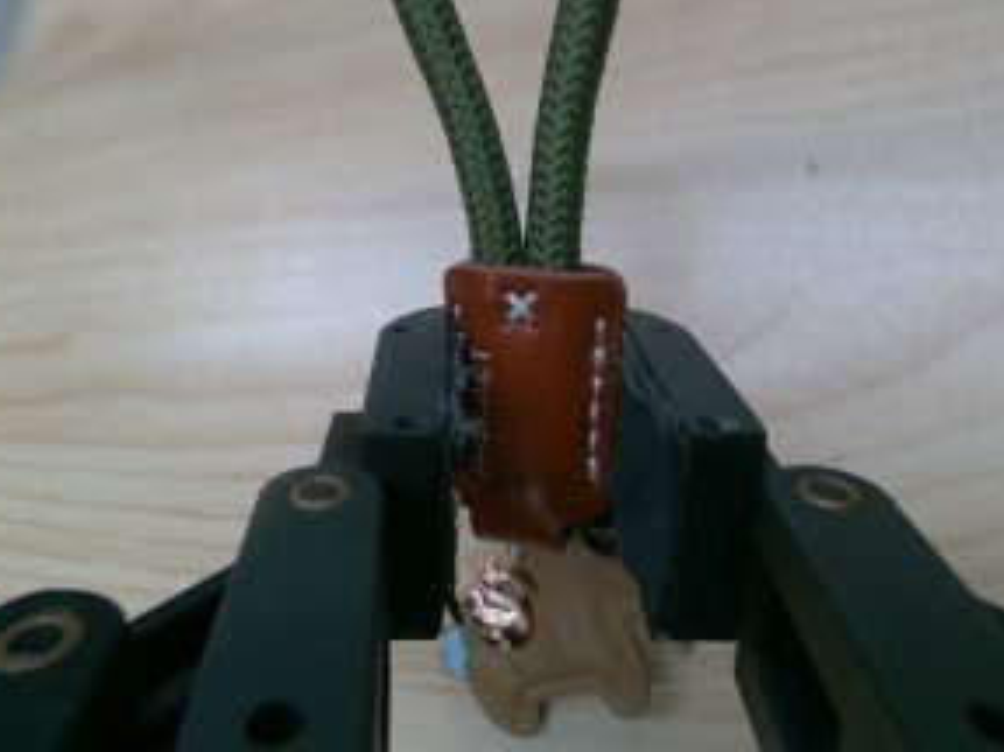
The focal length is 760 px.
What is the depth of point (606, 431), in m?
0.09
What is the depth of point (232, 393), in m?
0.19
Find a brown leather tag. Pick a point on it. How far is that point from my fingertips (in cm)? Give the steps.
Where the fingertips would meet: pixel (527, 376), depth: about 11.2 cm
Brown leather tag: pixel (533, 320), depth: about 9.2 cm
Ahead = object depth - fingertip depth = 9.2 - 11.2 = -2.0 cm
Right of the fingertips: about -0.1 cm
Down from the fingertips: about -0.8 cm
Distance = sqrt(ahead^2 + right^2 + down^2) = sqrt((-2.0)^2 + (-0.1)^2 + (-0.8)^2) = 2.2 cm
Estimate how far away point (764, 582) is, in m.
0.07
